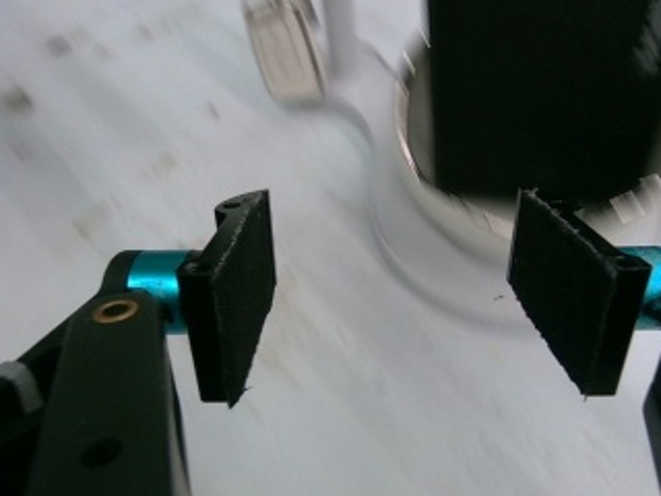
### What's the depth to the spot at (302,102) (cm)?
32.2 centimetres

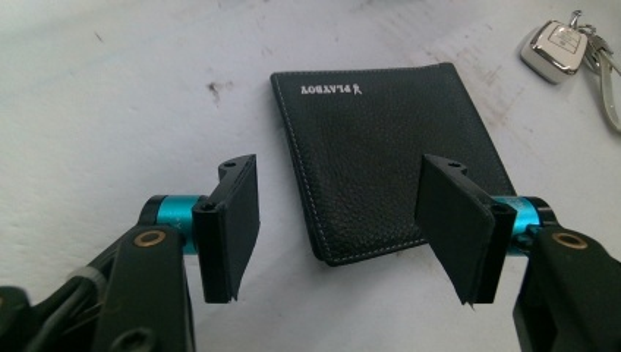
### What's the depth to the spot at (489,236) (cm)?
7.2 centimetres

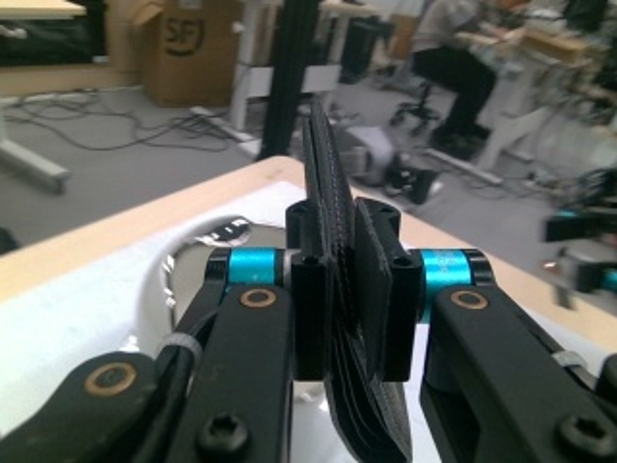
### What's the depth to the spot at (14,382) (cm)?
26.8 centimetres

